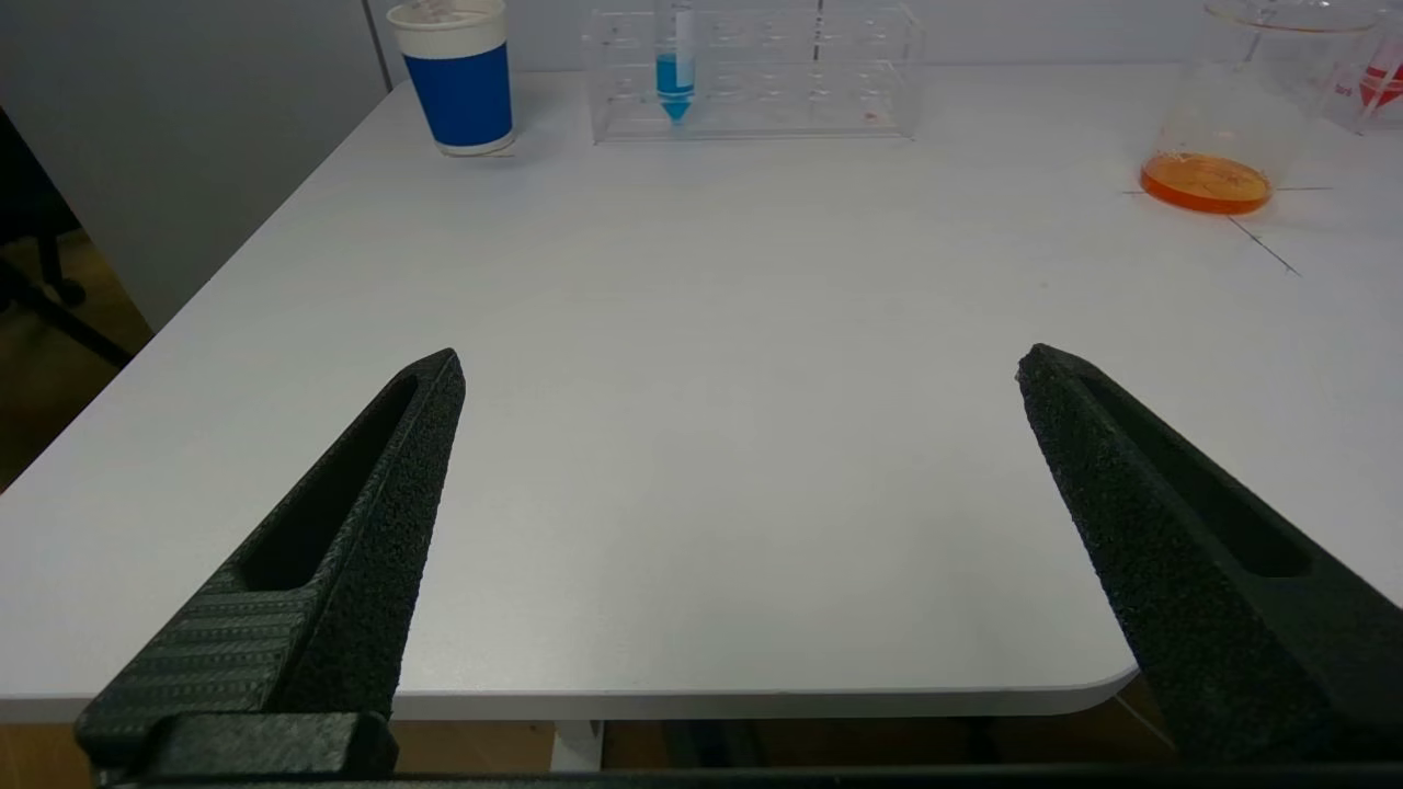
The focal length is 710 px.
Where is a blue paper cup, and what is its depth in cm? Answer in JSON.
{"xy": [451, 42], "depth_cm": 46.3}
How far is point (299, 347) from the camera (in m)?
0.353
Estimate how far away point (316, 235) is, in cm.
43.7
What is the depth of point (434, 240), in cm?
42.9
